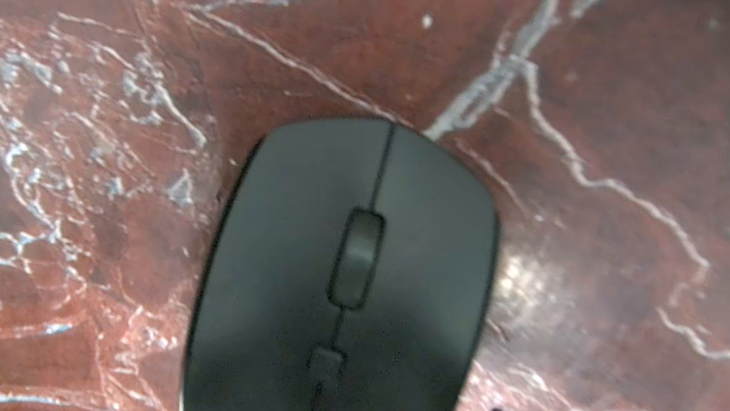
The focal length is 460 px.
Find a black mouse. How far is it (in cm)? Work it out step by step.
Pixel: (353, 259)
Edges: (202, 283), (467, 372)
Size in the image = sqrt((467 - 202)^2 + (372 - 283)^2) = 280 px
Real size ≈ 5.5 cm
Depth = focal length * real size / size in the image = 460 * 5.5 / 280 = 9.0 cm
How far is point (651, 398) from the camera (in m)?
0.111
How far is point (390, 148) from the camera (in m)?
0.086
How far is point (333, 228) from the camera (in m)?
0.086
